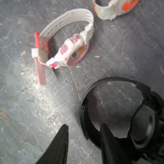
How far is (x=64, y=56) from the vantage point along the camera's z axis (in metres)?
0.077

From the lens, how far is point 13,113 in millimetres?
119

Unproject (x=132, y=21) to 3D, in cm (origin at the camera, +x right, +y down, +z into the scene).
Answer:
(5.7, -6.3, 9.9)

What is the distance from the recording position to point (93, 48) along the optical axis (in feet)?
0.344

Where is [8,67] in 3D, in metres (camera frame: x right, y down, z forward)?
(-0.088, -0.016, 0.111)

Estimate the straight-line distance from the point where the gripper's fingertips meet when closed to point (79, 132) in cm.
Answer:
2.8

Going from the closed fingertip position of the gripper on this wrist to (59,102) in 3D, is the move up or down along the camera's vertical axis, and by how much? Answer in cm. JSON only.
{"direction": "up", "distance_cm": 2.4}

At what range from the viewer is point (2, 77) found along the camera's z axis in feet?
0.369

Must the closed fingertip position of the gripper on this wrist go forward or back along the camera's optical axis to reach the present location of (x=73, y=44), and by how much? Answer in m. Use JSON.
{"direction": "back", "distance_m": 0.023}

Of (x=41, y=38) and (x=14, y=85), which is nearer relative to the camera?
(x=41, y=38)

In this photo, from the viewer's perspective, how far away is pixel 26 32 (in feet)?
0.341

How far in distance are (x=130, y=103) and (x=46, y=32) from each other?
0.122m

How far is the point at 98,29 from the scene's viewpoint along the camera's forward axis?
0.333ft

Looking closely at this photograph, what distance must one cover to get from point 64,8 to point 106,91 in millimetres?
99

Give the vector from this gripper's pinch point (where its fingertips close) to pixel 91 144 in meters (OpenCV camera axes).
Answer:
(0.010, 0.029, 0.027)

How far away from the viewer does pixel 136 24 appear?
0.328 feet

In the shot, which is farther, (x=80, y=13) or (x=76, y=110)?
(x=76, y=110)

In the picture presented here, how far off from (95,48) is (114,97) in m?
0.060

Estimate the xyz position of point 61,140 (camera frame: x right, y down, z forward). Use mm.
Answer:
(-16, 42, 73)

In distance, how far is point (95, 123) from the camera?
119 mm

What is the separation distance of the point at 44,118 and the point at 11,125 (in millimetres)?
44

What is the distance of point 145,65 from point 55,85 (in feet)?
0.360

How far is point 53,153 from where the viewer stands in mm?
62

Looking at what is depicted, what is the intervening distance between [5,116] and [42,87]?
61 millimetres

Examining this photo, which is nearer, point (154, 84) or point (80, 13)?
point (80, 13)
